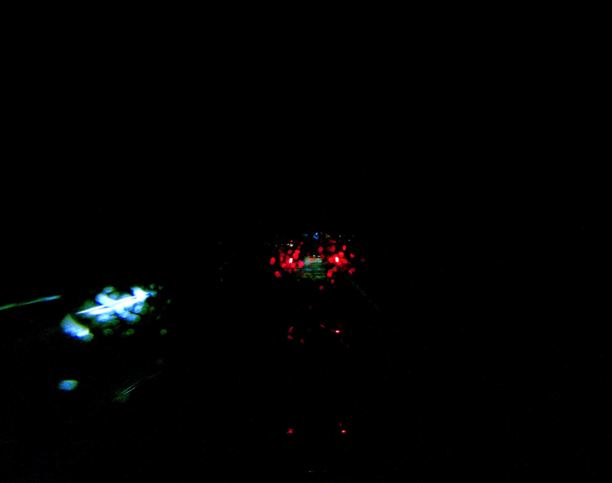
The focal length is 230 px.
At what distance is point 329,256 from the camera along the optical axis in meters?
7.39

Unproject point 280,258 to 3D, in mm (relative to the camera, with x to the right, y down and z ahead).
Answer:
(-975, 595, 7451)

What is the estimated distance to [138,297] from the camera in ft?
13.6

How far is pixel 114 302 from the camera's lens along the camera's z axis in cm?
406

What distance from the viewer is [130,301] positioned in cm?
400

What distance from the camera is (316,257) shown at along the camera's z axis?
740 cm

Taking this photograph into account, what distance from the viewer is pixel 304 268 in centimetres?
736

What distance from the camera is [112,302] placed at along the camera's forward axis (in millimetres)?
4065

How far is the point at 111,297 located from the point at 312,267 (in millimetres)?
4887

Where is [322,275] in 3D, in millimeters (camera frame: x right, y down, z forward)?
(377, 1132, 7337)

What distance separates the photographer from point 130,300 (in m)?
4.04

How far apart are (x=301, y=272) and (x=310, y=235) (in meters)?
1.23

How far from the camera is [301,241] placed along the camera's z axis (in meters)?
7.37

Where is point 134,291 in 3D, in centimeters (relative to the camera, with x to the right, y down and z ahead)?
(-318, 92, 415)
